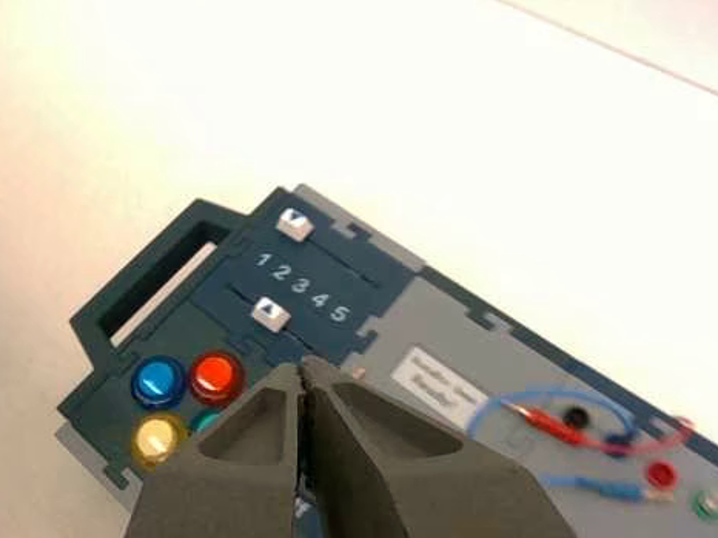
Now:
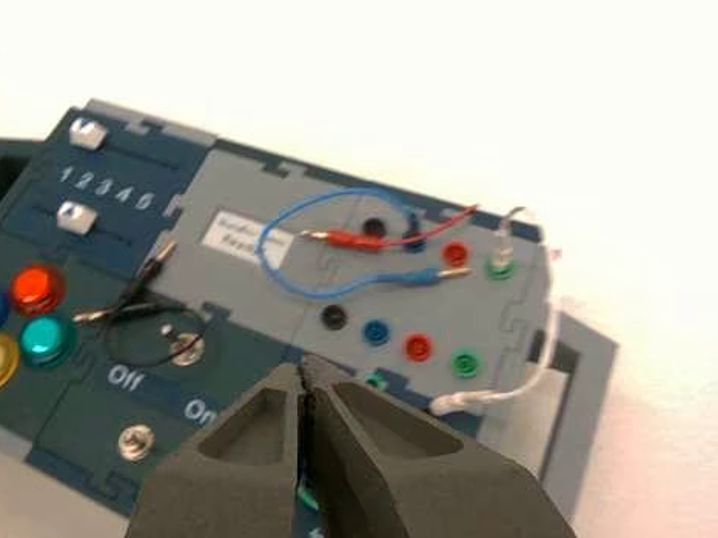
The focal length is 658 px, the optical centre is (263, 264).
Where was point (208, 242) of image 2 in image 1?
[398, 377]
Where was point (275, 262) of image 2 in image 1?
[464, 423]
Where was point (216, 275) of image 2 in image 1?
hidden
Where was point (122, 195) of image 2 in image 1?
[318, 299]
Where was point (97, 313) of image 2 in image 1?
hidden
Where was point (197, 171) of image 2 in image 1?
[399, 296]
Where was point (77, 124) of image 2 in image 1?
[288, 213]
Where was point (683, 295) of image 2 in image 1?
out of view
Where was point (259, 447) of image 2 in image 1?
on the gripper
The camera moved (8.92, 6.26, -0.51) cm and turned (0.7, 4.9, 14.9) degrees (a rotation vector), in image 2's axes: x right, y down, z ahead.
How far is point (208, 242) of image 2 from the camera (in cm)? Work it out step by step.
Same point in image 1: (398, 377)
Lens distortion: small
Without the rotation = (398, 377) rotated by (-0.7, -4.9, -14.9) degrees = (366, 353)
Parallax in x = 366 - 208 = 158 px
Pixels from centre = 366 - 263 = 103 px
Depth = (focal length · move right - pixels from centre · move ahead) / parallax = (658 · 8.92 - 103 · (-0.51)) / 158 = (5869.36 - (-52.53)) / 158 = 5921.89 / 158 = 37.5 cm
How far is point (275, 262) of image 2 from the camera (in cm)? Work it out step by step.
Same point in image 1: (464, 423)
Lens distortion: small
Without the rotation = (464, 423) rotated by (-0.7, -4.9, -14.9) degrees = (439, 379)
Parallax in x = 439 - 275 = 164 px
Pixels from centre = 439 - 263 = 176 px
Depth = (focal length · move right - pixels from centre · move ahead) / parallax = (658 · 8.92 - 176 · (-0.51)) / 164 = (5869.36 - (-89.76)) / 164 = 5959.12 / 164 = 36.3 cm
